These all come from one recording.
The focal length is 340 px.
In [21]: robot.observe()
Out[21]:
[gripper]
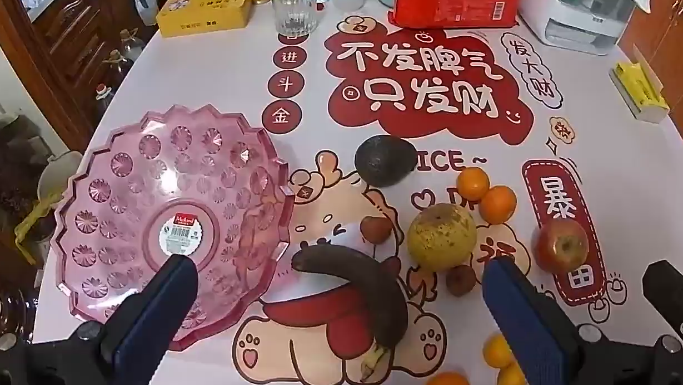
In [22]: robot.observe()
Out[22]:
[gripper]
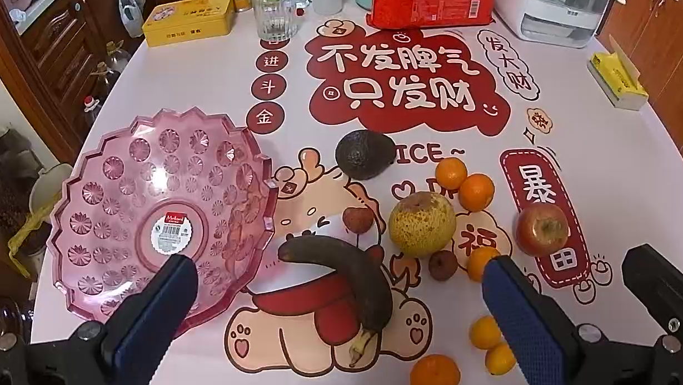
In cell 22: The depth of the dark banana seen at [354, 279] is 31.6 cm.
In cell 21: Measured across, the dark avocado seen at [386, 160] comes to 6.6 cm.
